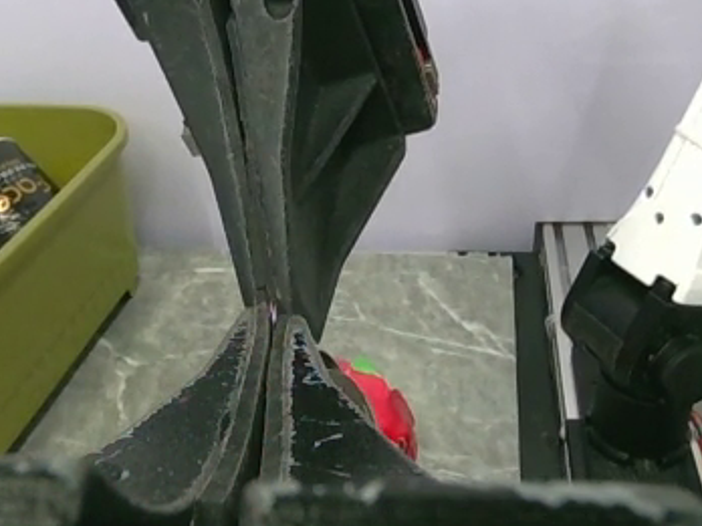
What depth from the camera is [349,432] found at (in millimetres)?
91

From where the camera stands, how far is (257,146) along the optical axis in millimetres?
176

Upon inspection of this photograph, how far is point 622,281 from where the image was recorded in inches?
19.17

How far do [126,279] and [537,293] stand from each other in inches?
15.11

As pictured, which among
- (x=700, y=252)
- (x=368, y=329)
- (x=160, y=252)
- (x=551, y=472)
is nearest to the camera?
(x=700, y=252)

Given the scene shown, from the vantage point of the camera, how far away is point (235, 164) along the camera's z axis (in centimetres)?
17.6

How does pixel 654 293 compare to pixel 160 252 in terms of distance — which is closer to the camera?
pixel 654 293

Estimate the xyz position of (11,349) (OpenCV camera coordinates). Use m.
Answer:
(-0.242, 0.062, 0.550)

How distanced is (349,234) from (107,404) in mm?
489

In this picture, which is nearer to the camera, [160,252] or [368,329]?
[368,329]

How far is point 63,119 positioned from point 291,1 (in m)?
0.61

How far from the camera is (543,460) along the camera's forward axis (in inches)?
22.30

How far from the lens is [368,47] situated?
204 mm

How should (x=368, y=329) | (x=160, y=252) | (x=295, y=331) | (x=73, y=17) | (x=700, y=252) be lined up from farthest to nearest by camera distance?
(x=160, y=252) > (x=73, y=17) > (x=368, y=329) > (x=700, y=252) > (x=295, y=331)

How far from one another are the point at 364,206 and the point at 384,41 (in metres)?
0.04

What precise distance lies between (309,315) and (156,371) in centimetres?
51.7

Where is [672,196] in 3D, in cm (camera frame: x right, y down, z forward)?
(18.5, -3.9, 46.3)

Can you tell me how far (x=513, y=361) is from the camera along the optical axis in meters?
0.65

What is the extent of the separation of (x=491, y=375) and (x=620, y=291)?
6.98 inches

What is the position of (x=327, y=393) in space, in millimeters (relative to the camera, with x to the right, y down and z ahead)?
(-3, 17, 103)

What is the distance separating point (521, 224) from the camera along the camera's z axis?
32.13 inches

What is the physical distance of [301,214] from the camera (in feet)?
0.60

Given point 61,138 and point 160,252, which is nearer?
point 61,138
